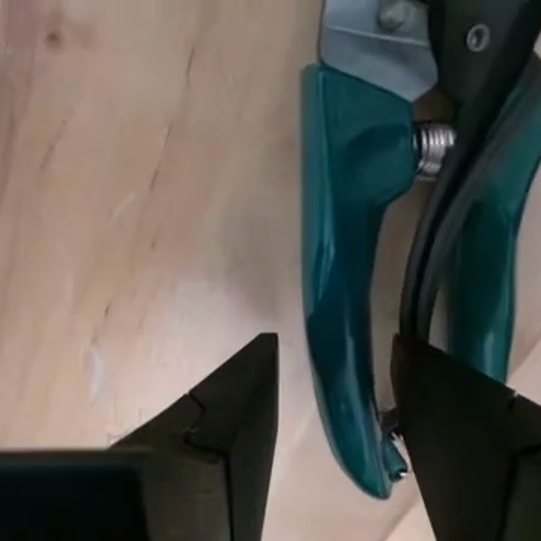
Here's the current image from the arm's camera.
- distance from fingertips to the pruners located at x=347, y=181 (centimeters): 4.1
